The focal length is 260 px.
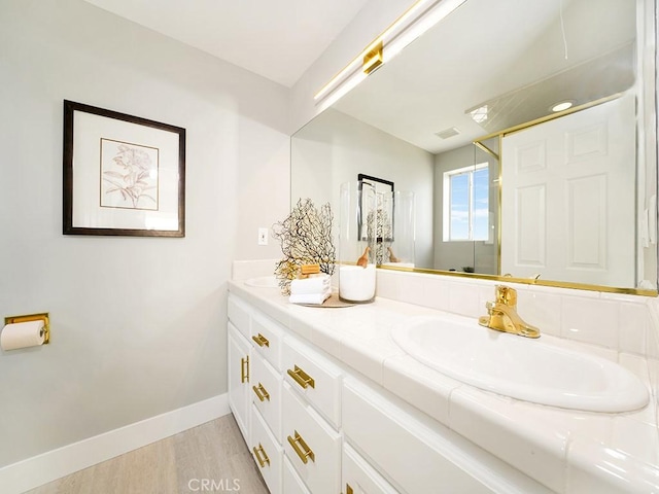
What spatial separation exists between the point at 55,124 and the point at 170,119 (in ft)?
1.60

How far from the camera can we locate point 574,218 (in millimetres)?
713

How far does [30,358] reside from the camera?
3.80 ft

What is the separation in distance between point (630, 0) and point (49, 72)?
6.87ft

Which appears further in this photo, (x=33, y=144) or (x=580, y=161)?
(x=33, y=144)

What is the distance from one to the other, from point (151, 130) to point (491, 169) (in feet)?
5.48

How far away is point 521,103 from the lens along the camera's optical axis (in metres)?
0.80

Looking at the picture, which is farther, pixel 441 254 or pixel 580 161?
pixel 441 254

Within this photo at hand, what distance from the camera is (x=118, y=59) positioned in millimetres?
1338

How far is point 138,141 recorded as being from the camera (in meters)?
1.39

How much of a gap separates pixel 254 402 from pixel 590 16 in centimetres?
176

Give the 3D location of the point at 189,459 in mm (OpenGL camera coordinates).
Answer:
(-717, -1093, -1324)

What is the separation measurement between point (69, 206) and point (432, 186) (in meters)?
1.65

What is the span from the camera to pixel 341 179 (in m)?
1.61

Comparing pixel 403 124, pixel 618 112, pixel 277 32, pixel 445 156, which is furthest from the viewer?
pixel 277 32

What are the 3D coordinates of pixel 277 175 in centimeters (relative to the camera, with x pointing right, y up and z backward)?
(-38, 53, -190)

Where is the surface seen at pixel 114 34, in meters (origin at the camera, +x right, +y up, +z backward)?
(-1.10, 1.09, -1.33)

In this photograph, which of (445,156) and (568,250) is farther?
(445,156)

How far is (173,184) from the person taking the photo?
1.48 m

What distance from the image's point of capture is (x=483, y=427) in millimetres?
383

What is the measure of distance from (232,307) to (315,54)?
1655 millimetres

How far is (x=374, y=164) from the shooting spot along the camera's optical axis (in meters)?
1.37

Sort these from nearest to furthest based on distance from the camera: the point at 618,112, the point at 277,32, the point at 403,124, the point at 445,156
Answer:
1. the point at 618,112
2. the point at 445,156
3. the point at 403,124
4. the point at 277,32
